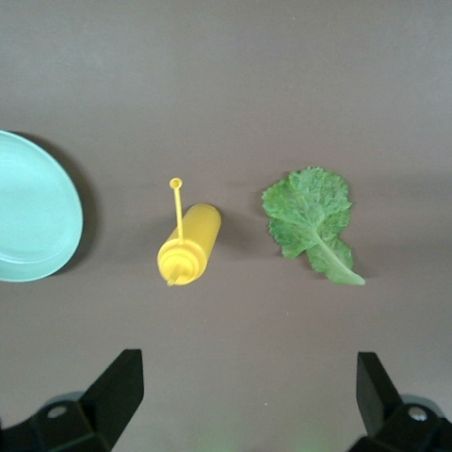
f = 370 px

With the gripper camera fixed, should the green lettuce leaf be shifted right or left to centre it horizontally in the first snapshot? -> left
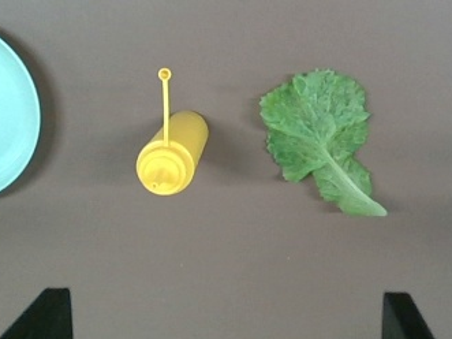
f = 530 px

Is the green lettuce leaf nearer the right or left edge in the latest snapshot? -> right
